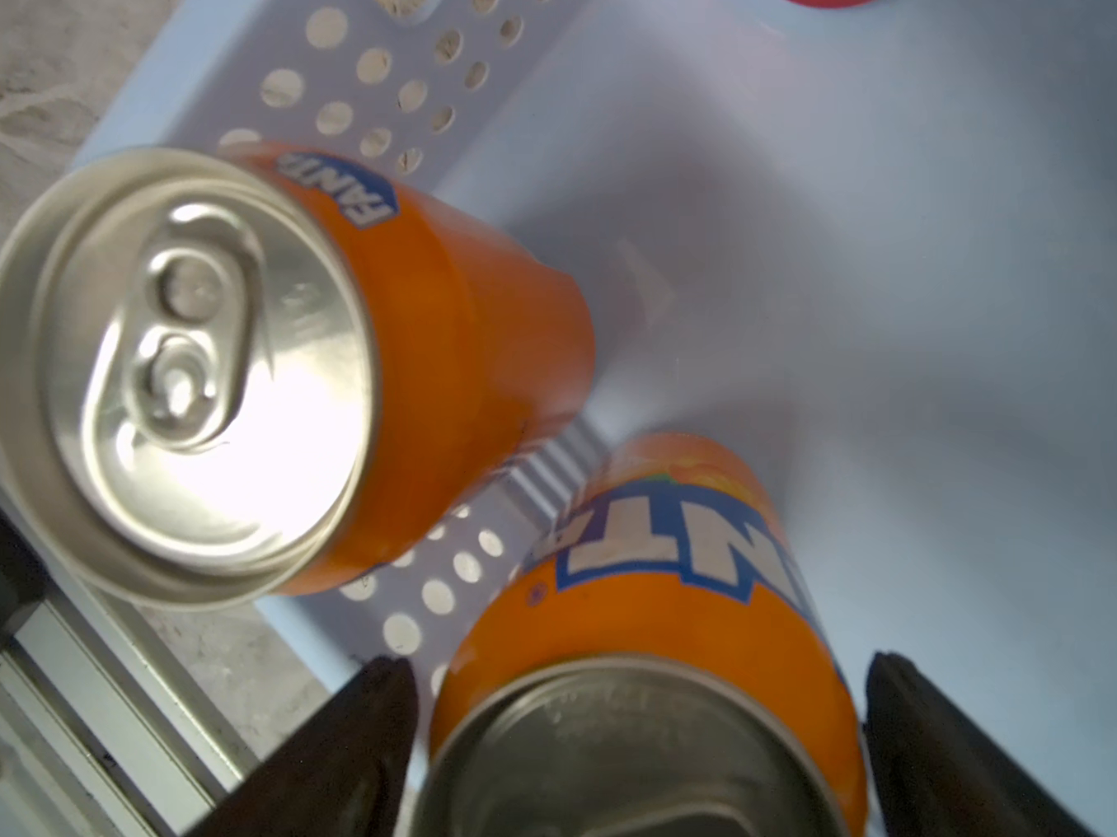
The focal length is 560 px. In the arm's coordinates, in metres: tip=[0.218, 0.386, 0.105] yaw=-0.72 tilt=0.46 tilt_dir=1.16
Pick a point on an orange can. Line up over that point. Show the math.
Orange can: at (658, 603)
Going straight down, the gripper lands at: (683, 529)
Offset right in the picture ≈ 0.005 m (measured in the arm's xy plane; from this camera angle, the point appears left of the landing spot)
Offset up in the picture ≈ 0.023 m (measured in the arm's xy plane; from this camera angle, the point appears below the landing spot)
Picture right, in the arm's axes = (cos(yaw), sin(yaw)) = (cos(-0.72), sin(-0.72)) = (0.752, -0.659)
Picture up, in the arm's axes = (-sin(yaw), cos(yaw)) = (0.659, 0.752)
Move = offset right × picture right + offset up × picture up = 0.005 × (0.752, -0.659) + 0.023 × (0.659, 0.752) = (0.019, 0.014) m
Goal = tip + move = (0.218, 0.386) + (0.019, 0.014) = (0.237, 0.400) m
Length of the move = √(0.019² + 0.014²) = 0.024 m
Lined up before moving (within 0.02 m)? 0.024 ≥ 0.02, so no
